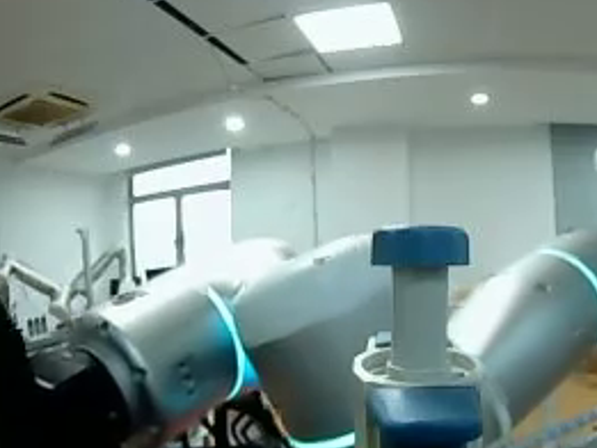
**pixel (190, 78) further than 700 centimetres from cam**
no

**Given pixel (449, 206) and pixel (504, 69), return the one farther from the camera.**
pixel (449, 206)

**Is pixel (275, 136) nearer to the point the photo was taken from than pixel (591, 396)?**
no

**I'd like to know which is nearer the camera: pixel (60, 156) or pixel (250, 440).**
pixel (250, 440)

